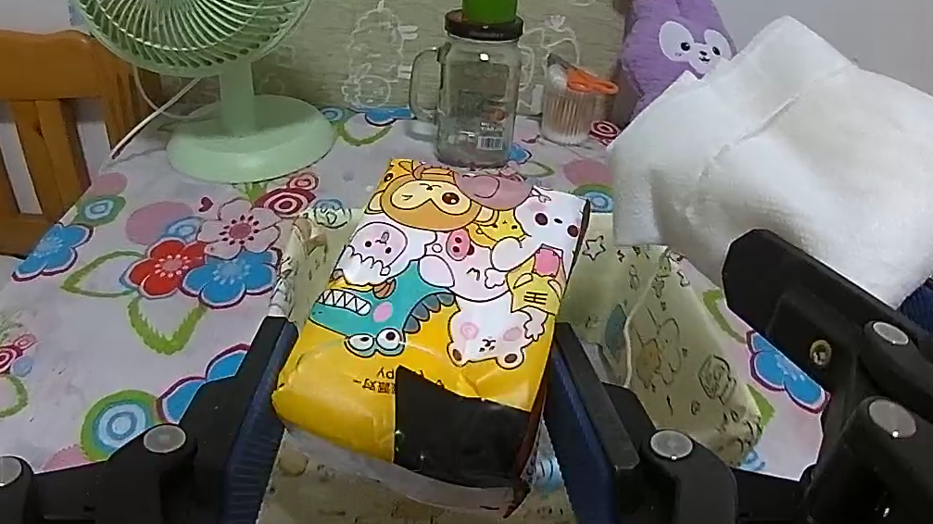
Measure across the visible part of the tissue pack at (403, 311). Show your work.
Physical span ~ 4.6 cm
Edges: (324, 286), (547, 357)
Span in the image = sqrt((547 - 324)**2 + (357 - 286)**2) = 234 px
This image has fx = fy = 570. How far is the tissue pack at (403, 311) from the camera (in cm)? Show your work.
Depth = focal length * physical span / span in the image = 570 * 4.6 / 234 = 11.2 cm
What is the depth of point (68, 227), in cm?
43.7
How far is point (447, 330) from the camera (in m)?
0.107
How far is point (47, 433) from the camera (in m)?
0.260
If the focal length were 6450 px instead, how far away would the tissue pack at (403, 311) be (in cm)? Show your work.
Depth = focal length * physical span / span in the image = 6450 * 4.6 / 234 = 126.8 cm
